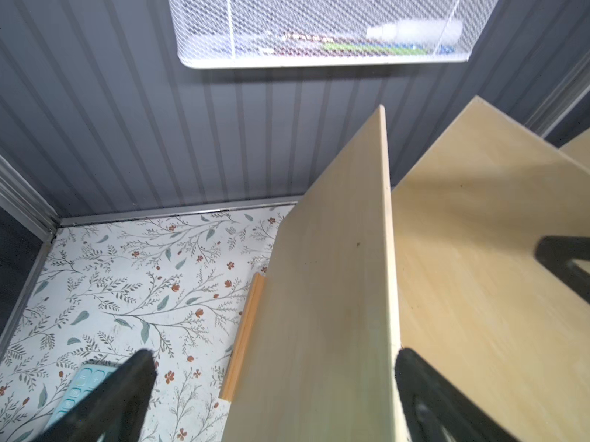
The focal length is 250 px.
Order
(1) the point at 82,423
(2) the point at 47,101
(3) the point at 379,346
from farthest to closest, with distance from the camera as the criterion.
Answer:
(2) the point at 47,101 > (3) the point at 379,346 > (1) the point at 82,423

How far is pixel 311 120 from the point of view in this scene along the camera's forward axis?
1.710ft

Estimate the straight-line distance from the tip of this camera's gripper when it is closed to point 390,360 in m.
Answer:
0.082

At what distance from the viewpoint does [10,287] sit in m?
0.464

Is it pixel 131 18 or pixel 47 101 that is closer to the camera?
pixel 131 18

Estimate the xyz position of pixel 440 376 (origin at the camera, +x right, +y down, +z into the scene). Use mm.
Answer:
(45, 45, 82)

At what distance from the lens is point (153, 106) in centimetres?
42.9

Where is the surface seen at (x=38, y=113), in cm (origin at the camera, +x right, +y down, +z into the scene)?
(-45.0, -17.6, 39.3)

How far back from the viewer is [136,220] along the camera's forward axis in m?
0.569

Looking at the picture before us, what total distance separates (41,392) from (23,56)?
49.0cm

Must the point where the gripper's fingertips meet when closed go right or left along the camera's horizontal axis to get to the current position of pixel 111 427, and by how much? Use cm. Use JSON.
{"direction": "left", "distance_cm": 4.6}

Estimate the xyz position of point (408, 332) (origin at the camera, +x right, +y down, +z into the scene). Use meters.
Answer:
(0.169, 0.158, 0.393)

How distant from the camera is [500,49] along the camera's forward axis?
49.8 cm

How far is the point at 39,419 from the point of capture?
1.123ft

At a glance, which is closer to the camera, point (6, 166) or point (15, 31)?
point (15, 31)

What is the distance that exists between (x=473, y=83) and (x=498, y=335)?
1.535ft

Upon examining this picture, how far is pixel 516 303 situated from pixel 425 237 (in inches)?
4.61

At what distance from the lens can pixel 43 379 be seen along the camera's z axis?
1.215 feet

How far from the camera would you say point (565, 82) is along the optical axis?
582 millimetres

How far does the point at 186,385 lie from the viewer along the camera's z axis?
393mm

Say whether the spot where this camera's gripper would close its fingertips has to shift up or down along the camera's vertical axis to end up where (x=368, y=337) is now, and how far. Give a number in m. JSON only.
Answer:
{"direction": "down", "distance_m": 0.021}

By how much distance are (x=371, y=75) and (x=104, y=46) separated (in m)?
0.450

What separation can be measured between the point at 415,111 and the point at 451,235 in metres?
0.322

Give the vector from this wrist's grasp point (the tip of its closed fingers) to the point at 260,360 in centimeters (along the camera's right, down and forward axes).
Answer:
(-3.7, 11.8, 22.1)

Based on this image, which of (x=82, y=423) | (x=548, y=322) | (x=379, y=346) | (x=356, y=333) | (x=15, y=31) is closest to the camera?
(x=82, y=423)

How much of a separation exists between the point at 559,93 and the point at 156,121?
0.854 metres
